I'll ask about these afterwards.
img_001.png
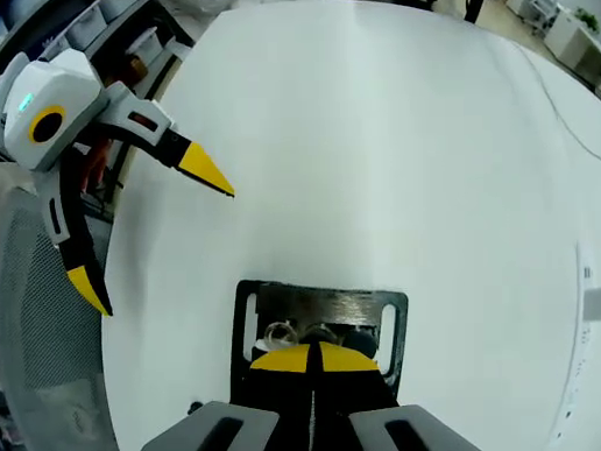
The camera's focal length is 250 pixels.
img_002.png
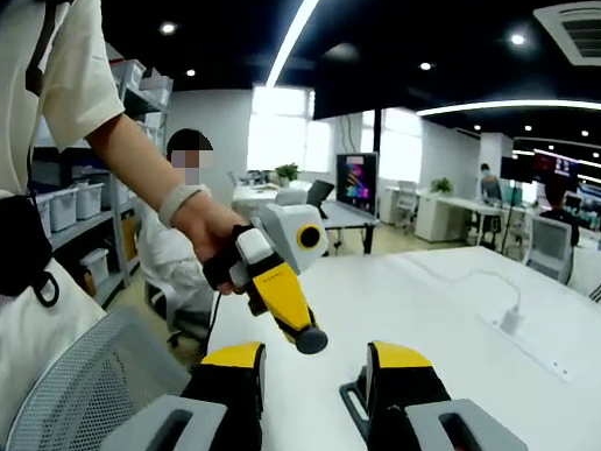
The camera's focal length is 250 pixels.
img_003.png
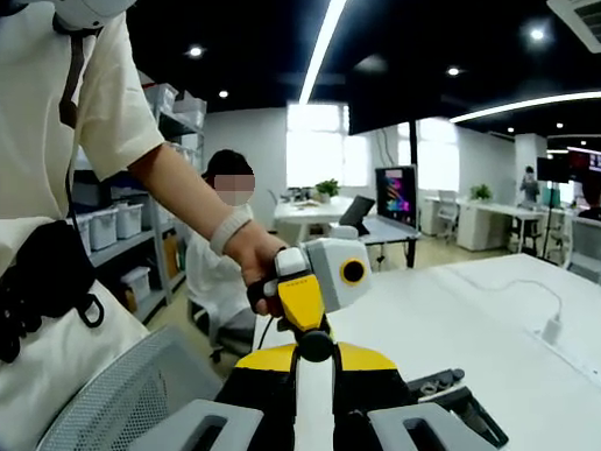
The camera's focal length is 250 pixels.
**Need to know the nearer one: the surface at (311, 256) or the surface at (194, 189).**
the surface at (311, 256)

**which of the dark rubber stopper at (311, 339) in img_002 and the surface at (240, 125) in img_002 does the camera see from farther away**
The surface at (240, 125) in img_002.

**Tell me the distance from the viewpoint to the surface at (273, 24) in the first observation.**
Somewhere near 12.0 inches.

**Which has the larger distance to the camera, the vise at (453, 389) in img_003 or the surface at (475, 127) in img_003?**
the surface at (475, 127) in img_003

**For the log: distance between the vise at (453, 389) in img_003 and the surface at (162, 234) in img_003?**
Looks like 92.3 inches.

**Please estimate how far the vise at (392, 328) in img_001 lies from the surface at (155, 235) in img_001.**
It comes to 9.3 inches.

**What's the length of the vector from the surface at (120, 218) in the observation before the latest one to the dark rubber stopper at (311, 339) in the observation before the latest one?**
Approximately 83.0 inches.

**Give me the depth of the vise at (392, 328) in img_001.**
It's 6.7 inches away.

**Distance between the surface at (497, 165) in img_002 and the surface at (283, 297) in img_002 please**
approx 241.3 inches

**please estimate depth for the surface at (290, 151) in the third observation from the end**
I'd estimate 8.9 inches.

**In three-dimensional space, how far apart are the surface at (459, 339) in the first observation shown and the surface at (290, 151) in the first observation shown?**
They're about 9.1 inches apart.

